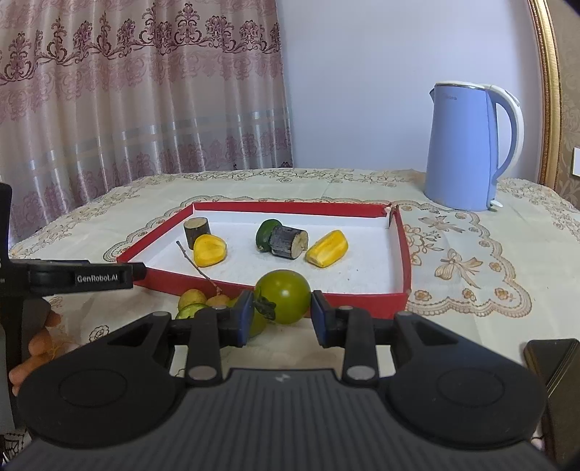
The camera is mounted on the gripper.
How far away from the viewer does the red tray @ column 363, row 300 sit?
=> About 7.9 inches
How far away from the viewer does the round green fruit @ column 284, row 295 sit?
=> About 5.3 inches
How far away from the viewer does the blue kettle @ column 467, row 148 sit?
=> About 14.9 inches
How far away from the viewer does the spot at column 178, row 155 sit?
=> About 44.3 inches
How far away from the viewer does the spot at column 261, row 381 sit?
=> About 2.1 inches
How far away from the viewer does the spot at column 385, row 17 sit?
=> About 35.0 inches
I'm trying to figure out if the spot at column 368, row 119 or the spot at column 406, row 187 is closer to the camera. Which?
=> The spot at column 406, row 187
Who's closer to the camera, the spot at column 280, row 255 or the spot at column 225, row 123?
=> The spot at column 280, row 255
